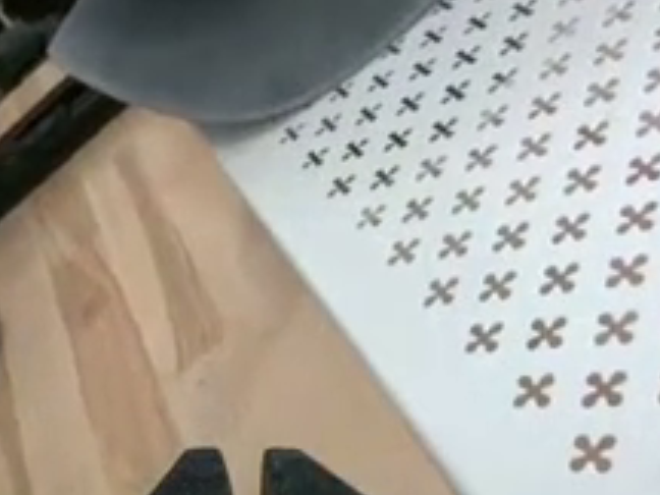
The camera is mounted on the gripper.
Q: Tell me how far into the scene the point at (401, 276) sits, measured from the camera. Use mm.
A: Somewhere near 193 millimeters.
Q: Is the point at (524, 151) at less than 90 millimeters from the camera?
A: no
Q: Say the depth of the point at (365, 313). Use mm.
A: Roughly 192 millimeters.
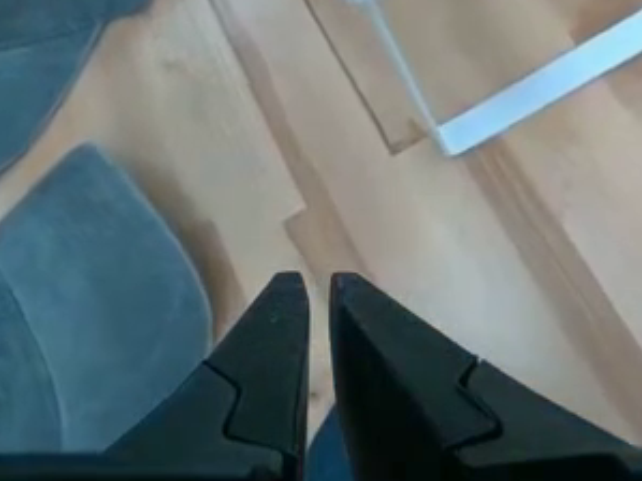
Q: Tell me how far into the scene the point at (471, 421) sits, measured from the camera. Use mm.
A: Somewhere near 66 millimeters.
Q: Is the point at (305, 44) at less than 550 millimeters from the camera?
A: yes
Q: Say the depth of the point at (271, 252). Use mm.
A: Roughly 319 millimeters.
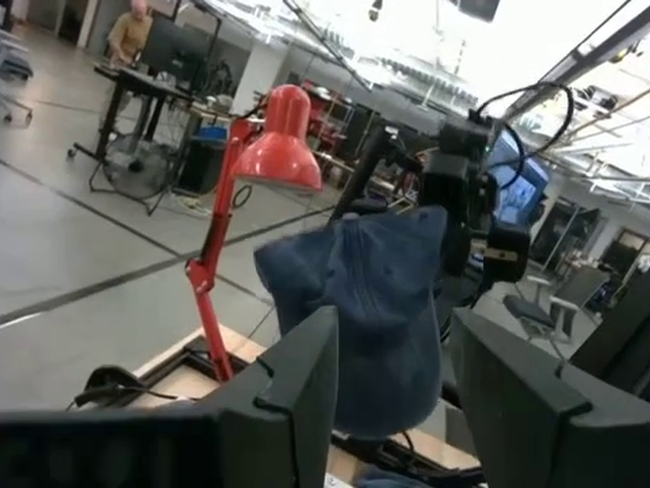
Q: Tell me how far into the scene the point at (610, 201) sits, measured from the camera. Use mm.
A: Somewhere near 4554 millimeters.
Q: Is the point at (253, 54) at less than 8000 millimeters from the camera?
A: yes
Q: Say the depth of the point at (339, 75). Use mm.
A: Roughly 5120 millimeters.
